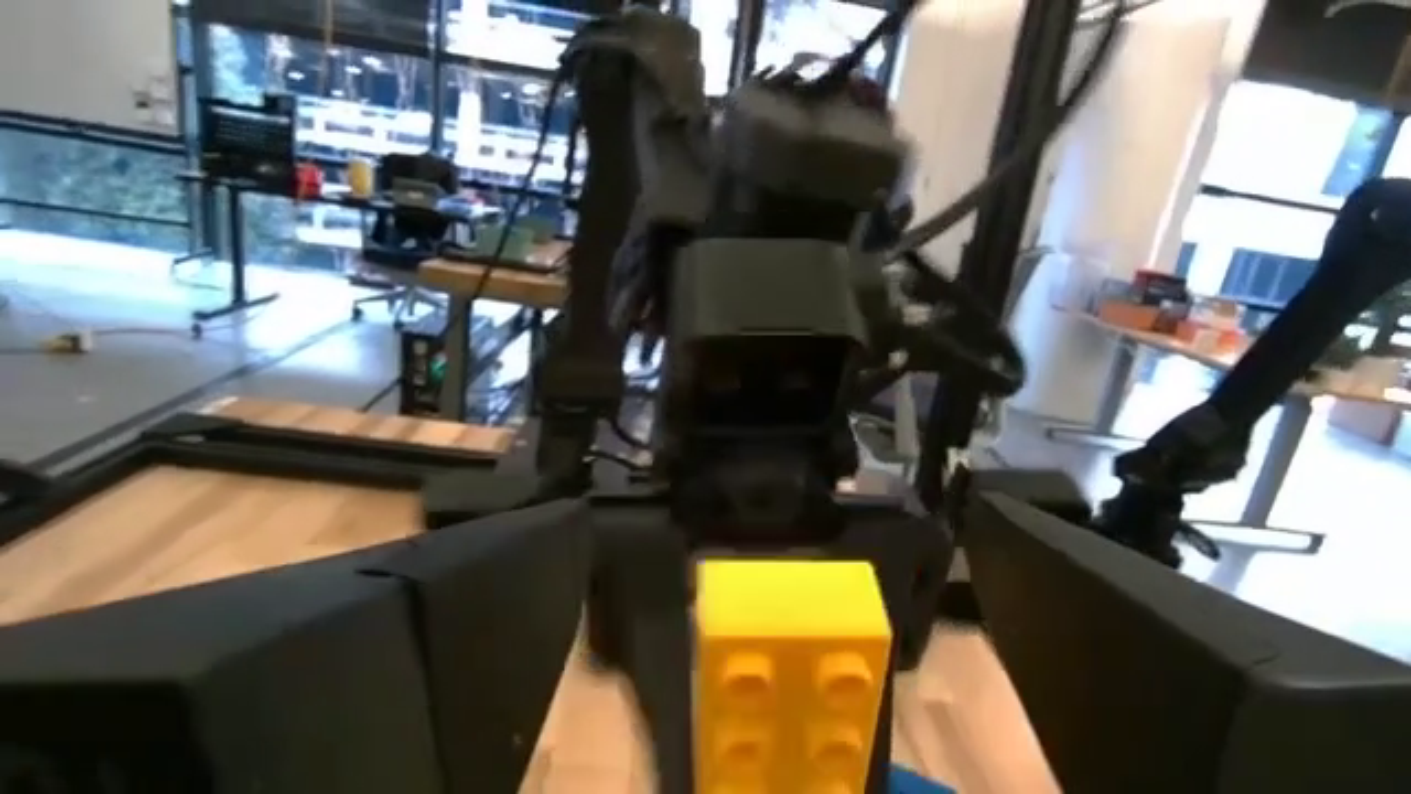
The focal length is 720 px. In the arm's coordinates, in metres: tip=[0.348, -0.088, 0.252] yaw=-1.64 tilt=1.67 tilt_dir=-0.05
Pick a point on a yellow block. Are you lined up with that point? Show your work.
Yellow block: pixel (790, 614)
Going straight down, the gripper lands: below the picture
Offset right in the picture ≈ 0.003 m
Offset up in the picture ≈ -0.008 m (as if seen from straight overhead; perspective puts the point's pixel above the landing spot)
Picture right, in the arm's axes = (cos(yaw), sin(yaw)) = (cos(-1.64), sin(-1.64)) = (-0.069, -0.998)
Picture up, in the arm's axes = (-sin(yaw), cos(yaw)) = (0.998, -0.069)
Move = offset right × picture right + offset up × picture up = 0.003 × (-0.069, -0.998) + (-0.008) × (0.998, -0.069) = (-0.008, -0.002) m
Goal = tip + move = (0.348, -0.088) + (-0.008, -0.002) = (0.340, -0.090) m
Length of the move = √((-0.008)² + (-0.002)²) = 0.008 m
Lined up (within 0.02 m)? 0.008 < 0.02, so yes
